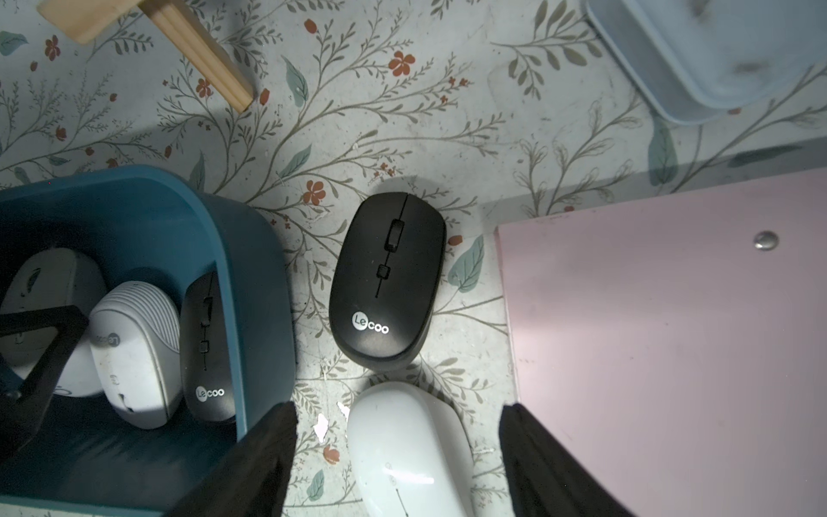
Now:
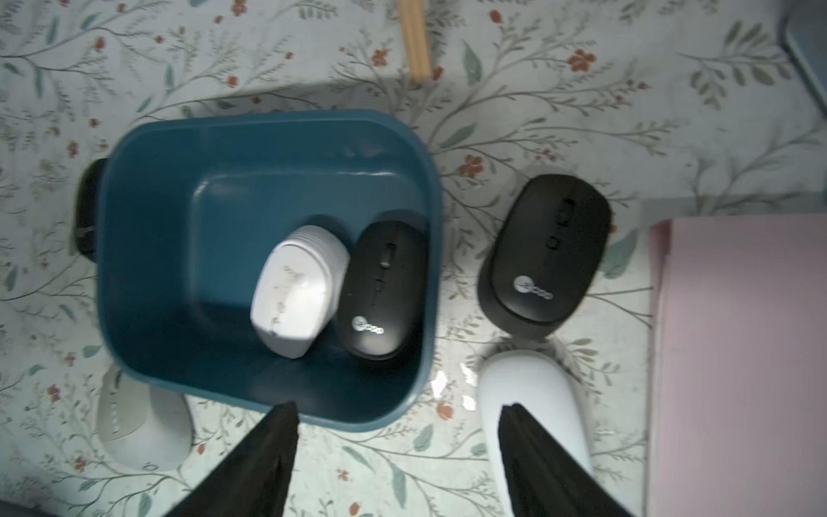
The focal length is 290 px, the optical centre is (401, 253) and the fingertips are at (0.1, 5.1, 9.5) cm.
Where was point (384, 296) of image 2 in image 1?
[213, 357]
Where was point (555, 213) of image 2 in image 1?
[385, 237]
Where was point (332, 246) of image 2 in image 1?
[152, 303]
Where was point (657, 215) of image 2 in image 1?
[497, 219]
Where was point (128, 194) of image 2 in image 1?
out of view
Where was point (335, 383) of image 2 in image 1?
[201, 450]
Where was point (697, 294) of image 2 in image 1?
[534, 305]
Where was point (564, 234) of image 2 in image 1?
[393, 260]
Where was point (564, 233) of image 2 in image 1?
[393, 259]
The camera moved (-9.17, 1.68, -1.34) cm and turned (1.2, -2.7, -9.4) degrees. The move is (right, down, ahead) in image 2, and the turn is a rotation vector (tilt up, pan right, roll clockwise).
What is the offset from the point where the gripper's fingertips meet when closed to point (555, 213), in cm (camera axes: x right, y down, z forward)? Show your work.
In image 1: (385, 237)
Lens distortion: small
Without the rotation = (385, 237) rotated by (-1.2, 2.7, 9.4) degrees = (401, 242)
Shift in x = 401 - 555 = -154 px
Pixels from centre = 401 - 401 = 0 px
Depth = (focal length · move right - pixels from centre · move ahead) / shift = (290 · (-9.17) - 0 · (-1.34)) / (-154) = (-2659.3 - 0) / (-154) = -2659.3 / (-154) = 17.3 cm
Right of the camera = (x - centre x) · depth / focal length = (555 - 401) · 17.3 / 290 = 9.2 cm
Down from the camera = (y - centre y) · depth / focal length = (213 - 253) · 17.3 / 290 = -2.4 cm
Offset = (right, down, depth) - fingertips = (9.2, -2.4, 17.3) - (0.1, 5.1, 9.5) = (9.1, -7.5, 7.8) cm
Between the fingers? no
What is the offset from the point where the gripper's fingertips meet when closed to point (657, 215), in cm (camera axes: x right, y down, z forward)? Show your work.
In image 1: (497, 219)
Lens distortion: small
Without the rotation = (497, 219) rotated by (-1.2, 2.7, 9.4) degrees = (516, 242)
Shift in x = 516 - 657 = -141 px
Pixels from centre = 516 - 401 = 115 px
Depth = (focal length · move right - pixels from centre · move ahead) / shift = (290 · (-9.17) - 115 · (-1.34)) / (-141) = (-2659.3 - (-154.1)) / (-141) = -2505.2 / (-141) = 17.8 cm
Right of the camera ≈ 15.8 cm
Down from the camera ≈ -2.2 cm
Offset = (right, down, depth) - fingertips = (15.8, -2.2, 17.8) - (0.1, 5.1, 9.5) = (15.7, -7.3, 8.3) cm
Between the fingers? no
